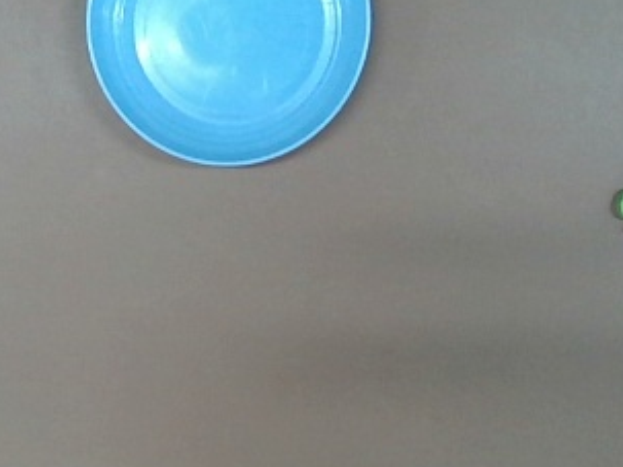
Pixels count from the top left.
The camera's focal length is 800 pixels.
(1) Is pixel (589, 326) out past 1000 mm from the camera? Answer yes or no.
Solution: No.
(2) Give an estimate of the distance between pixel (319, 75) and the blue plate seen at (229, 21). (Unit: mm) Answer in a sentence.
Solution: That's roughly 76 mm.
(3) please estimate depth for the blue plate seen at (229, 21)
(Unit: mm) Answer in a sentence.
Solution: That's 579 mm.
(4) Work out how far pixel (44, 274) is from the camera's viewpoint. (Unit: mm) Tell me briefly.
Solution: Somewhere near 592 mm.
(5) What depth would a depth sensor at the camera report for pixel (56, 214) (mm)? Answer in a sentence.
Solution: Pixel (56, 214) sits about 588 mm away.
